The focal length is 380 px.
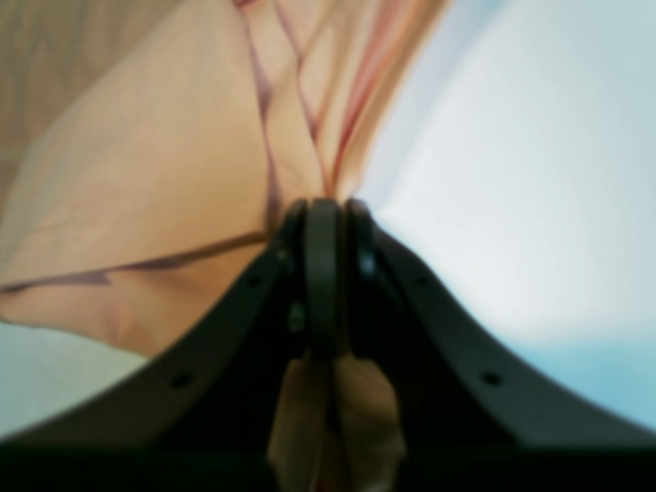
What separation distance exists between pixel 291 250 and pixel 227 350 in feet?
0.120

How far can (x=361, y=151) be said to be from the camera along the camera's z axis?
127mm

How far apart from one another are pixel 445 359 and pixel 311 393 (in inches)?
2.02

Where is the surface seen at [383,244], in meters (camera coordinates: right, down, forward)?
(0.014, 0.000, 0.096)

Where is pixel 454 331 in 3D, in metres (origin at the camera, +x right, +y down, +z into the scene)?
(0.023, 0.016, 0.068)

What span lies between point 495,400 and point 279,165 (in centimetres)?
10.4

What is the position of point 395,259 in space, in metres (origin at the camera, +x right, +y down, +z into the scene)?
(0.016, 0.003, 0.091)

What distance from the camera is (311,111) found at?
13.1cm

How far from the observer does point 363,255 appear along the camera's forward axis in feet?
0.302

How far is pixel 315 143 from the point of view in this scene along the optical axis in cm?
13.0

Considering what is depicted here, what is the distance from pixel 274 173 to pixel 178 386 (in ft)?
0.294

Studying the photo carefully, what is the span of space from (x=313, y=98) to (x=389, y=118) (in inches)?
1.09

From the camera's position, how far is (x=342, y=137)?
12.8 centimetres

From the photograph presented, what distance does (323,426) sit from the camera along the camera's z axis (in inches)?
3.98

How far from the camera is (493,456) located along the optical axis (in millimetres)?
37

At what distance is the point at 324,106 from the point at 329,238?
57 millimetres

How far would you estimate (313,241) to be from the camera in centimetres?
9.6

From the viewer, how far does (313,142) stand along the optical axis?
0.131 meters
